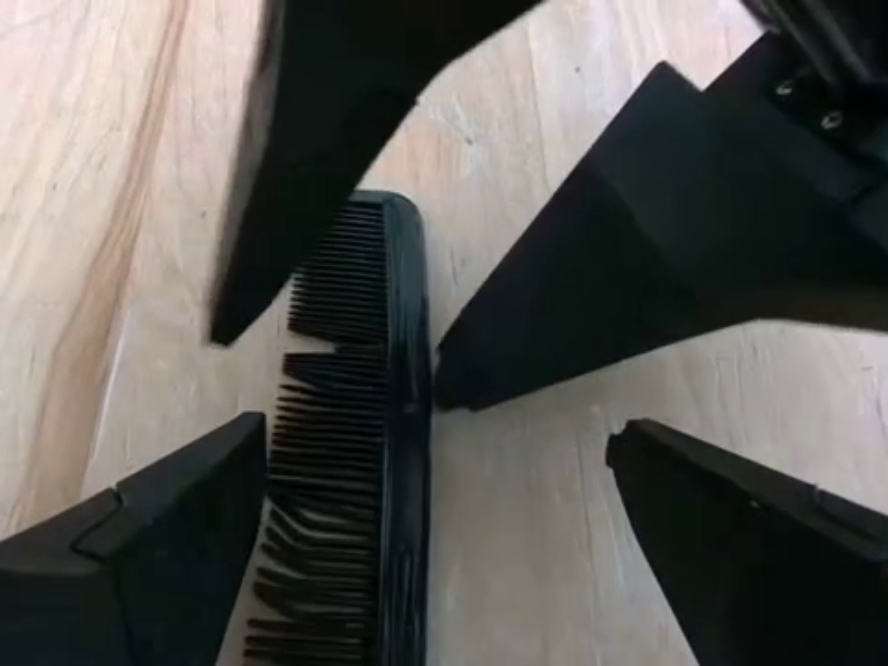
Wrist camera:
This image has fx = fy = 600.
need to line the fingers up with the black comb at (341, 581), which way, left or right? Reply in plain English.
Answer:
Left, no doubt.
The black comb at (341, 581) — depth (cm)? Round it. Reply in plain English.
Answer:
11 cm.
